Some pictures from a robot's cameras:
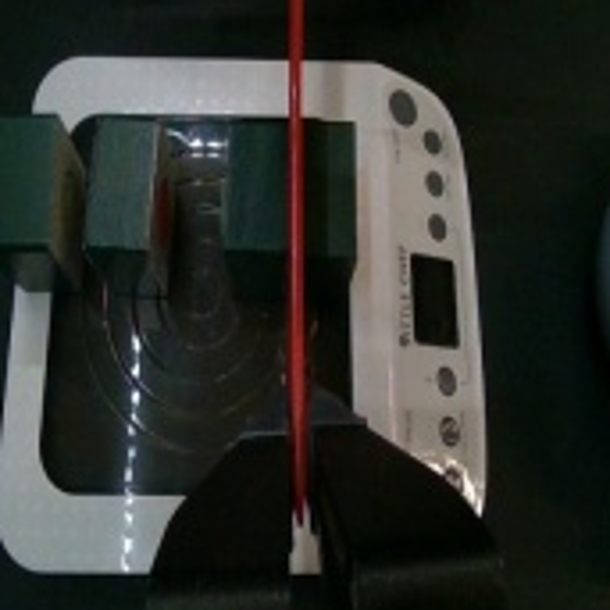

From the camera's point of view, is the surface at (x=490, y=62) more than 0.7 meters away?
no

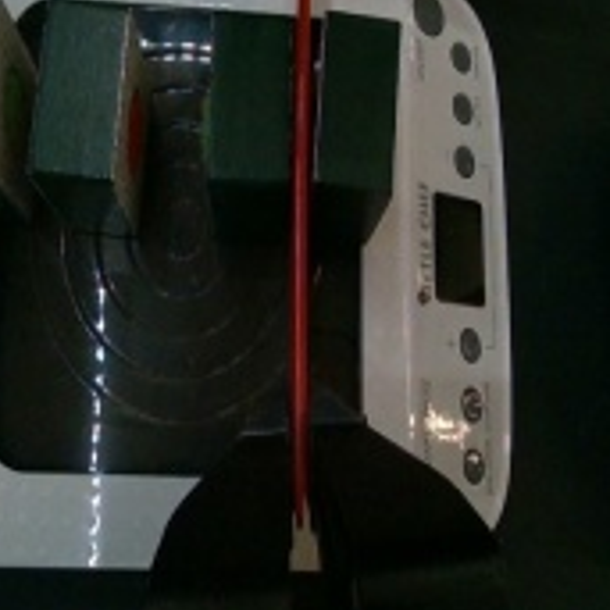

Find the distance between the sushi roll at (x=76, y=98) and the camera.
0.14 meters

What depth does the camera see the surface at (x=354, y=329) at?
0.19 meters

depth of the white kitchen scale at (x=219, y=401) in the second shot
0.18 meters

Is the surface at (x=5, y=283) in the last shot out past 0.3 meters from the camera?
no

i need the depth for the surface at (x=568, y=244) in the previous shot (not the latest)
0.26 meters

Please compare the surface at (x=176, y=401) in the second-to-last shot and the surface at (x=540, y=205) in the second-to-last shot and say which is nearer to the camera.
the surface at (x=176, y=401) in the second-to-last shot

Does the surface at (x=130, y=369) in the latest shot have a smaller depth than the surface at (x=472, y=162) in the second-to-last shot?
yes

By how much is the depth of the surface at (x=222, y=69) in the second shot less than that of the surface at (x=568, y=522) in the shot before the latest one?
0.09 meters

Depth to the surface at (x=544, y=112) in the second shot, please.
0.23 meters

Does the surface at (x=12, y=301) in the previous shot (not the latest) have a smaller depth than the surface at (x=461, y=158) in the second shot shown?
no

